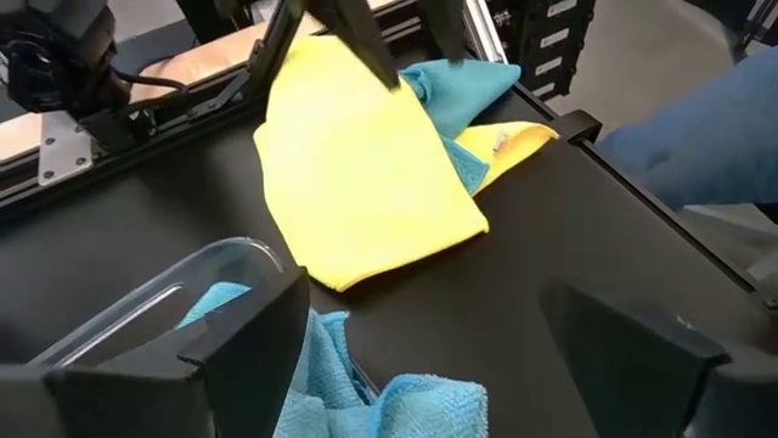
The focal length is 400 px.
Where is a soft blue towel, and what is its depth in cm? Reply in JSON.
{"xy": [455, 89], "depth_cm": 35.9}
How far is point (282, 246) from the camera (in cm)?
31.8
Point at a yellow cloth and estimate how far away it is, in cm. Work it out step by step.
Position in the image: (371, 206)
Edge pixels: (267, 206), (426, 115)
Apparent span = sqrt((426 - 267)^2 + (206 - 115)^2) = 183 px
True span ≈ 15.3 cm
Depth = focal length * true span / apparent span = 400 * 15.3 / 183 = 33.4 cm
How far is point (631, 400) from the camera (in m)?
0.073
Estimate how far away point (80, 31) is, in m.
0.298
